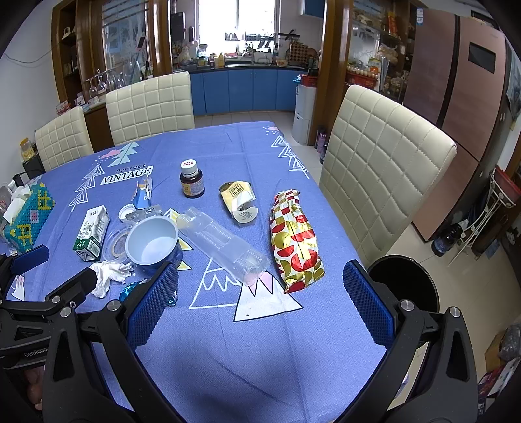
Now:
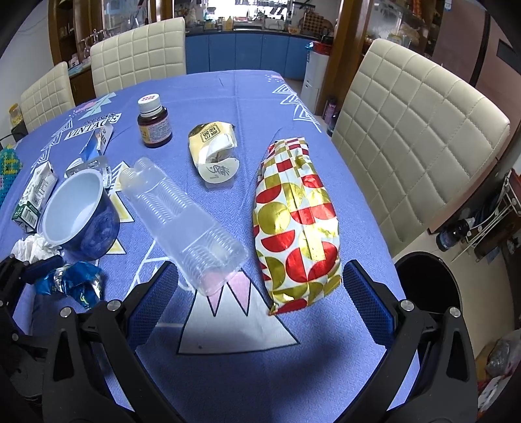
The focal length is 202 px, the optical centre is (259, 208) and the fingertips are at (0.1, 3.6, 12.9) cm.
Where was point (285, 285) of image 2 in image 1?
[291, 273]
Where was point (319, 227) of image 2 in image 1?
[306, 242]
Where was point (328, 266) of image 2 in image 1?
[313, 262]
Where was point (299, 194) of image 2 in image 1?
[294, 226]
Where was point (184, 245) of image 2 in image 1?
[234, 258]
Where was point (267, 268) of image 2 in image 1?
[281, 266]
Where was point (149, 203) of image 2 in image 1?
[205, 237]
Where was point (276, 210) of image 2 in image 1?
[283, 235]
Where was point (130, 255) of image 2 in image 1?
[195, 269]
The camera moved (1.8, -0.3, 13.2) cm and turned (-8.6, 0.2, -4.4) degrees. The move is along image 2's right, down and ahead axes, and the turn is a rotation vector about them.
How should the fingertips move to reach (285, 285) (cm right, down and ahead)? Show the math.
In image 1: (291, 273)
Lens distortion: small
Without the rotation = (291, 273) rotated by (8.6, -0.2, 4.4) degrees = (285, 243)
Shift in y = 243 - 285 = -42 px
Pixels from centre = 243 - 208 = 35 px
Depth = (focal length * move down - pixels from centre * move ahead) / shift = (202 * (-0.3) - 35 * 13.2) / (-42) = (-60.6 - 462) / (-42) = -522.6 / (-42) = 12.4 cm
Right of the camera ≈ 1.7 cm
Down from the camera ≈ 5.0 cm
From the fingertips = (right, down, depth) - fingertips = (1.7, 5.0, 12.4) - (0.1, 3.6, 12.9) = (1.6, 1.4, -0.5) cm
Between the fingers? maybe
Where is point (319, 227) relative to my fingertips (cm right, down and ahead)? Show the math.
In image 1: (306, 242)
Lens distortion: small
Without the rotation = (306, 242) rotated by (8.6, -0.2, 4.4) degrees = (303, 215)
Shift in x = 303 - 319 = -16 px
Pixels from centre = 303 - 259 = 44 px
Depth = (focal length * move right - pixels from centre * move ahead) / shift = (202 * 1.8 - 44 * 13.2) / (-16) = (363.6 - 580.8) / (-16) = -217.2 / (-16) = 13.6 cm
Right of the camera ≈ 4.2 cm
Down from the camera ≈ 1.3 cm
From the fingertips = (right, down, depth) - fingertips = (4.2, 1.3, 13.6) - (0.1, 3.6, 12.9) = (4.1, -2.3, 0.7) cm
Between the fingers? no
